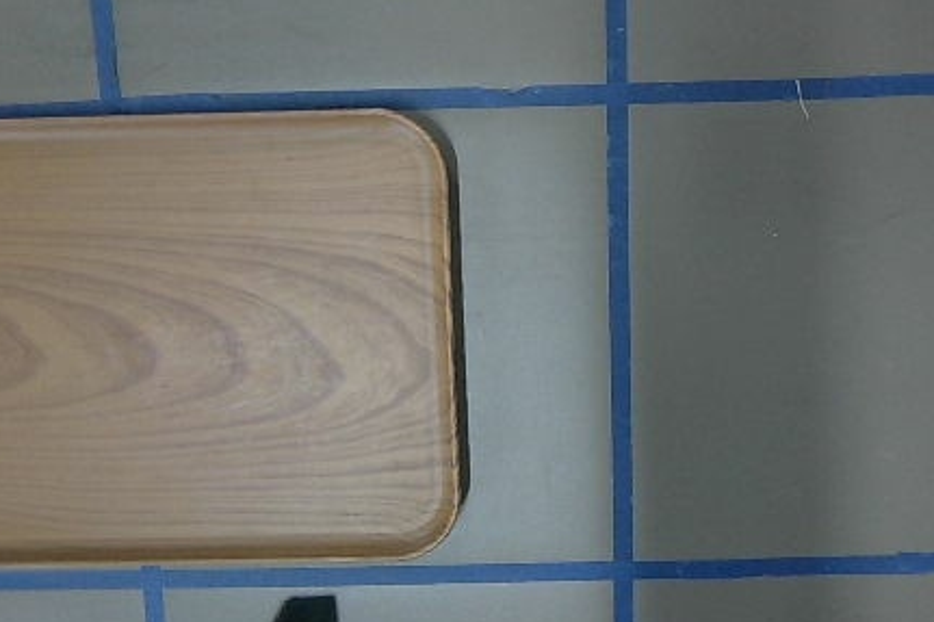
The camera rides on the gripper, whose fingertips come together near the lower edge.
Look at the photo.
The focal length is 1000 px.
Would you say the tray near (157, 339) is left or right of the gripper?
left
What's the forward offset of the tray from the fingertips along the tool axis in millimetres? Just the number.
338
